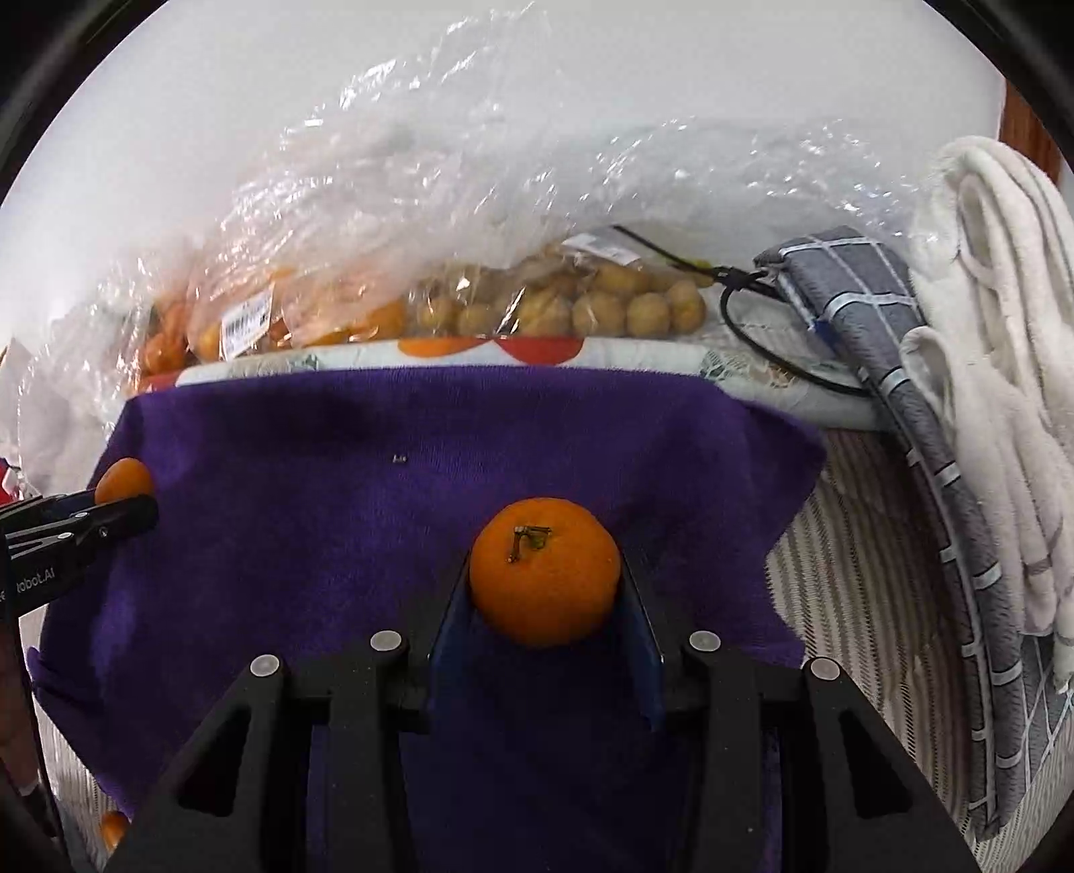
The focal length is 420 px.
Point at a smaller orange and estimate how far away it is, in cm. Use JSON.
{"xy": [542, 562], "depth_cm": 9.7}
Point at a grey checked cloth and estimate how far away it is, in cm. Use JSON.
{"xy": [844, 283], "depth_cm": 14.1}
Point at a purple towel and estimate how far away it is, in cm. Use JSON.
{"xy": [319, 501], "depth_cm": 15.3}
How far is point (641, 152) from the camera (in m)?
0.13
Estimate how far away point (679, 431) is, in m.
0.14
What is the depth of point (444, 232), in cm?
18.3
